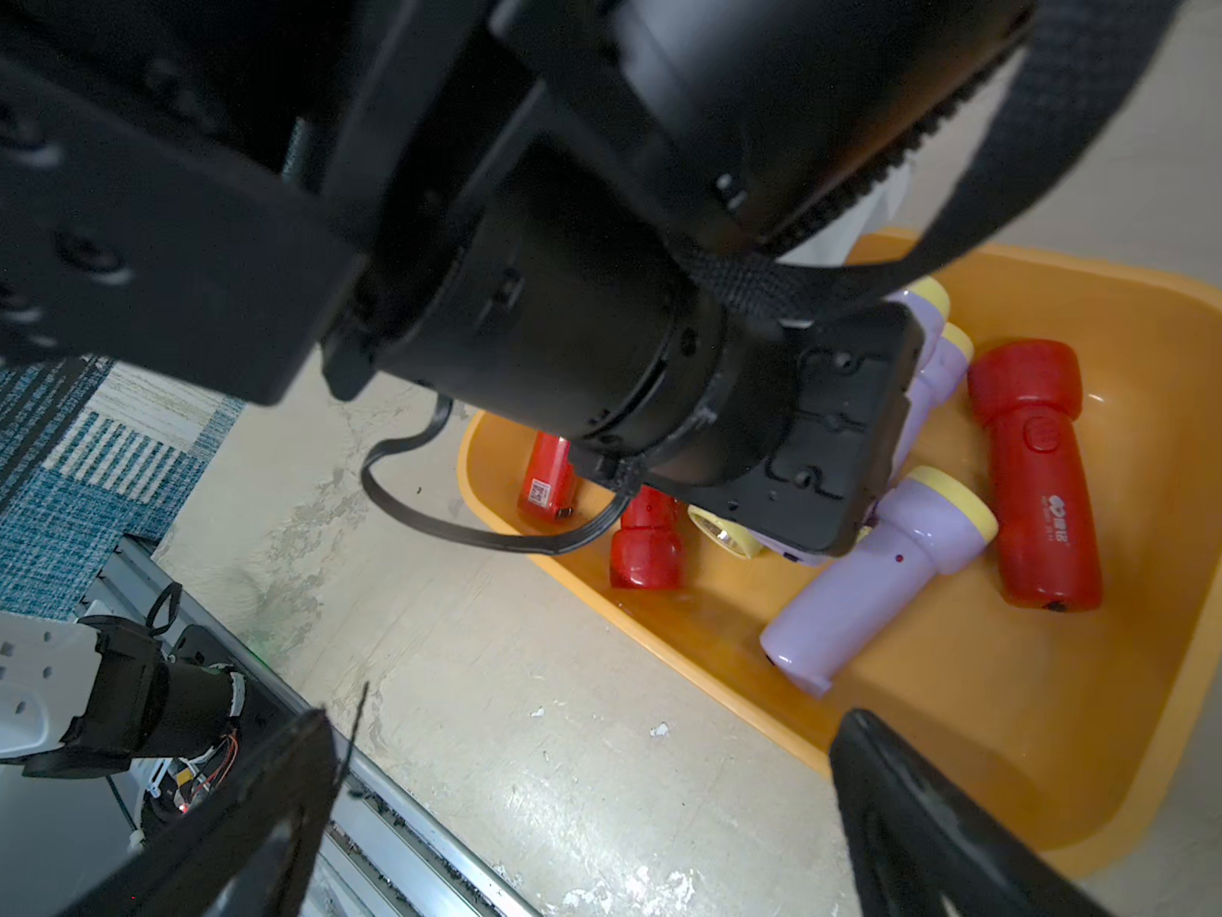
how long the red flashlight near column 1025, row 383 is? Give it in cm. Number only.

12.5

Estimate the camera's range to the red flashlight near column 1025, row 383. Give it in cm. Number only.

26.2

